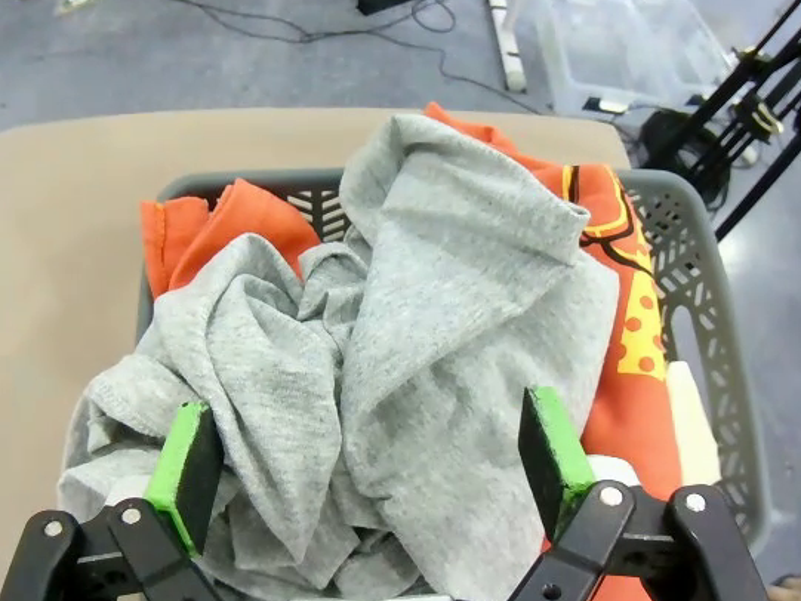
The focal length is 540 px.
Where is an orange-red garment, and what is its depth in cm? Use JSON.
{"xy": [181, 233], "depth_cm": 23.5}
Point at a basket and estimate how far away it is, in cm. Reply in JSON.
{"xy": [689, 267], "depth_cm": 29.0}
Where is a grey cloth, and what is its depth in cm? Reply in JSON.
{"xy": [363, 382], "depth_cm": 15.8}
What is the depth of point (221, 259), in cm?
19.1
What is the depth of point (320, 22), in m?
1.68
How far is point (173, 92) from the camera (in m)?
1.51
